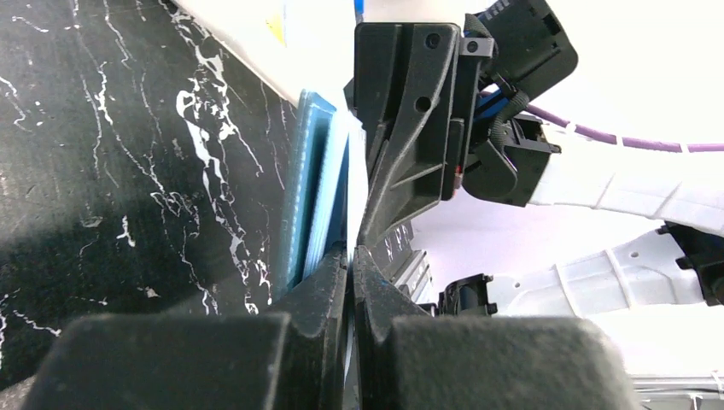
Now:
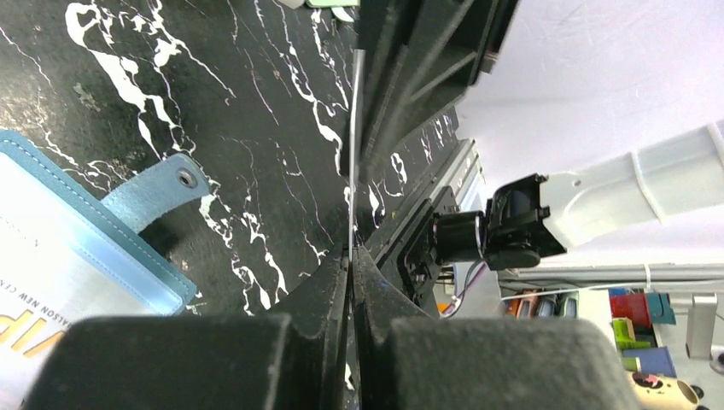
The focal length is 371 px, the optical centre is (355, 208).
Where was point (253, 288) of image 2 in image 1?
hidden
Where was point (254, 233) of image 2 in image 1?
[263, 279]
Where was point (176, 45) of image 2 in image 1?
[232, 129]
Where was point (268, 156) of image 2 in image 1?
[278, 221]
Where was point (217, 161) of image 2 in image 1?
[246, 215]
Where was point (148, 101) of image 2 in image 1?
[211, 160]
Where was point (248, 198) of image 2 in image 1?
[262, 249]
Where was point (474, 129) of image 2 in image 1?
[426, 242]
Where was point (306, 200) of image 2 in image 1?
hidden
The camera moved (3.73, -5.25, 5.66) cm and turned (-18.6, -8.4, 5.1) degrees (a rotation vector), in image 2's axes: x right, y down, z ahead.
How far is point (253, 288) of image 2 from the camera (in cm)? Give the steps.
Match in image 1: hidden, so can't triangulate
Depth by eye ~ 23.1 cm
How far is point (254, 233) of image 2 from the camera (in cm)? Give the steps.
Match in image 1: (263, 279)
Lens distortion: small
With the camera's turn undone = (263, 279) rotated by (18.6, 8.4, -5.1) degrees = (321, 162)
Disparity in y = 162 - 233 = -71 px
Pixels from centre = 162 - 208 = -46 px
Depth = (focal length * move down - pixels from centre * move ahead) / disparity = (371 * (-5.25) - (-46) * 5.66) / (-71) = (-1947.75 - (-260.36)) / (-71) = -1687.39 / (-71) = 23.8 cm
